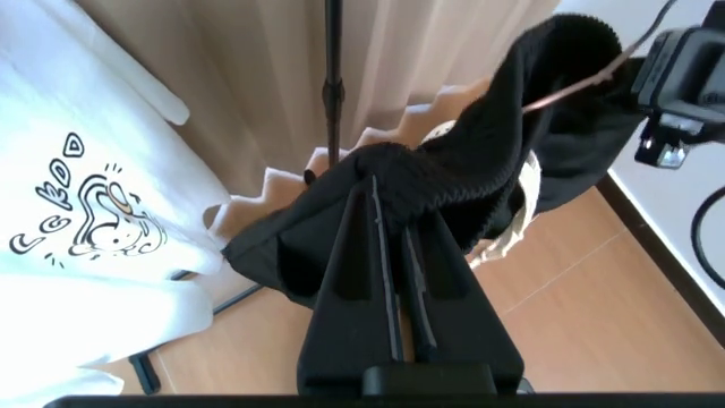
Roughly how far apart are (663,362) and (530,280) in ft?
1.57

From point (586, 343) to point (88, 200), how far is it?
1.39 metres

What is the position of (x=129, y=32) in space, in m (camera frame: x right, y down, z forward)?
(-0.320, -0.237, 0.506)

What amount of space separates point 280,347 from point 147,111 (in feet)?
2.77

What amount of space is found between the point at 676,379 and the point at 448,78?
125.2 cm

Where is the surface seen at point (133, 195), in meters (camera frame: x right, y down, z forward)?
(-0.373, -0.012, 0.600)

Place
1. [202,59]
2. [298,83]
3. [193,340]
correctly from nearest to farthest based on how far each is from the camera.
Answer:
[202,59], [298,83], [193,340]

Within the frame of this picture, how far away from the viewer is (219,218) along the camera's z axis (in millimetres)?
1296

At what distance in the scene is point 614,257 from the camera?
1296 millimetres

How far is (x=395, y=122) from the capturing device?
4.591ft

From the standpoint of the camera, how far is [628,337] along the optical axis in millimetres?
1205

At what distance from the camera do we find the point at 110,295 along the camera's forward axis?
52.5 centimetres

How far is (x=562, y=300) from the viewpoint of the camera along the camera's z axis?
4.074ft

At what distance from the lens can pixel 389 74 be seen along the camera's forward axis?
3.498 feet

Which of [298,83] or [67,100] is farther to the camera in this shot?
[298,83]

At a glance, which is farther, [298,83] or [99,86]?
[298,83]

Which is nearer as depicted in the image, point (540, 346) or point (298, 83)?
point (298, 83)

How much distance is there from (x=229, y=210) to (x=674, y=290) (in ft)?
5.20

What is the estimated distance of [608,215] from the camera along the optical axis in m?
1.35

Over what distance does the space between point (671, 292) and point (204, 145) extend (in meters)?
1.55

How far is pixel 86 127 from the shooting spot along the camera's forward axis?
473 mm

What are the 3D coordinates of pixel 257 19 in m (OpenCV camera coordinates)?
(-0.175, -0.313, 0.626)

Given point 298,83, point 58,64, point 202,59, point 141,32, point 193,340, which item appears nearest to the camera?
point 58,64
